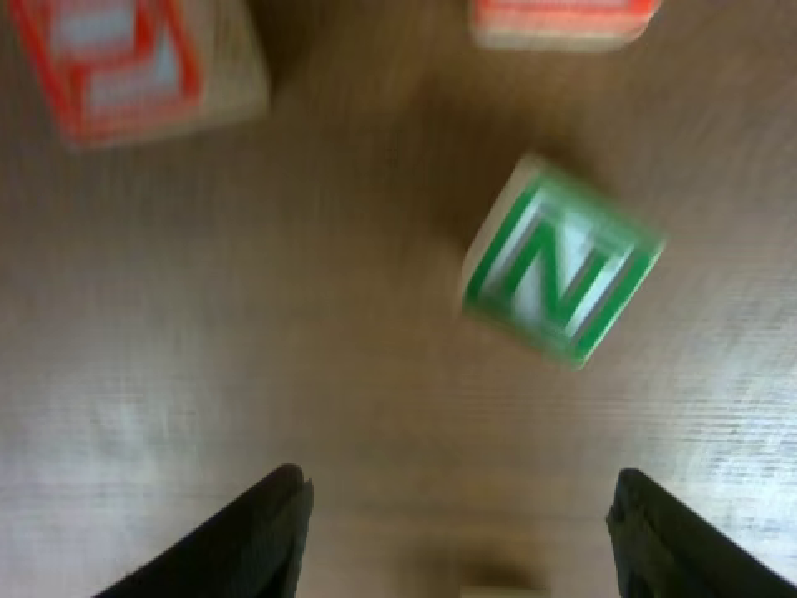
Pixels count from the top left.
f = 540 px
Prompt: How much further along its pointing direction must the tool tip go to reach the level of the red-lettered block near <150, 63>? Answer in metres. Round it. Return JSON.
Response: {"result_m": 0.03}

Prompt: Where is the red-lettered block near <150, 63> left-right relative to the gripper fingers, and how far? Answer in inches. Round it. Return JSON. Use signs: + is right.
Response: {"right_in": -2}

